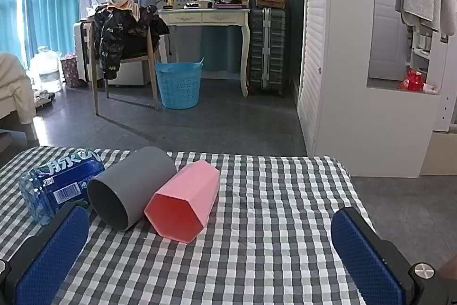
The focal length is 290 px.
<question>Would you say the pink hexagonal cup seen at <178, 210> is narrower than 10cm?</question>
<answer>Yep.</answer>
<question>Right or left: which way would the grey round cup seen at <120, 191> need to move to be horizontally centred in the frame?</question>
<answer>right</answer>
